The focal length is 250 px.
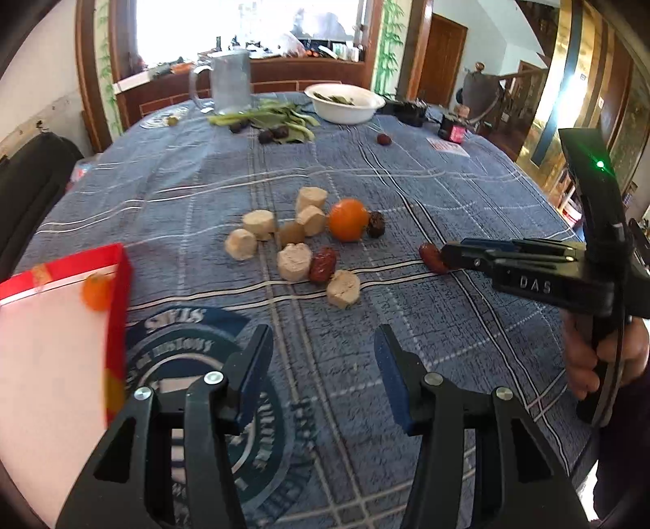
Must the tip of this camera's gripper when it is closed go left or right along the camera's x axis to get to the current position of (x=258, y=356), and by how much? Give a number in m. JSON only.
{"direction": "left", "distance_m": 0.024}

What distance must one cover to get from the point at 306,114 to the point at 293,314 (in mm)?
439

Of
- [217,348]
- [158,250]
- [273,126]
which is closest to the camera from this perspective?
[217,348]

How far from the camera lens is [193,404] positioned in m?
0.060

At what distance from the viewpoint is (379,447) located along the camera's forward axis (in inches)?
4.44

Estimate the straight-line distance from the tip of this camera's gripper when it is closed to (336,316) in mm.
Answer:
38

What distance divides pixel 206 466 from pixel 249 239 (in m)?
0.164

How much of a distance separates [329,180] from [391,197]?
0.071 meters

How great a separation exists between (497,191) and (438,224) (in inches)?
7.74

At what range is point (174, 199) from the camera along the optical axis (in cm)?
23.6

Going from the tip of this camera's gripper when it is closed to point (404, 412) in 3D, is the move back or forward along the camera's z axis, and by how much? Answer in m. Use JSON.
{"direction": "back", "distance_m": 0.063}

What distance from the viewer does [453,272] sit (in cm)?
20.0

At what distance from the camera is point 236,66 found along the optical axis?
32.4cm

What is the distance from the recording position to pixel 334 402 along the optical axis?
130mm

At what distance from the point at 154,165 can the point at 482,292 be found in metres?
0.437

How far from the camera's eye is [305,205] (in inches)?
8.42

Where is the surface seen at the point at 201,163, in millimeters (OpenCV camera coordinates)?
(-161, -140, 286)

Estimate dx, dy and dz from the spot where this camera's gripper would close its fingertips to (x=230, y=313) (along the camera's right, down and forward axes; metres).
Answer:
(-0.062, -0.004, 0.031)

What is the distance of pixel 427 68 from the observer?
2888 millimetres

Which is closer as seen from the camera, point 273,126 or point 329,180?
point 329,180

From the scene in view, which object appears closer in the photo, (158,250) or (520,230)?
(158,250)

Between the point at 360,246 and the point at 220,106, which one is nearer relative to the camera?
the point at 360,246

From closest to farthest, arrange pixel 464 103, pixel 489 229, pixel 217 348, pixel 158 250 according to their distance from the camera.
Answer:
pixel 217 348 → pixel 158 250 → pixel 489 229 → pixel 464 103

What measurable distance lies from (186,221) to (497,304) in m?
0.299

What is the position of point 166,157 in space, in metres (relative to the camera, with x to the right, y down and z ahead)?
(-0.238, -0.170, 0.301)

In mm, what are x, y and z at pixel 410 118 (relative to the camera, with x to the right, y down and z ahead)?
(194, -330, 453)

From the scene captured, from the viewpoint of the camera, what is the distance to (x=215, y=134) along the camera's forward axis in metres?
0.357
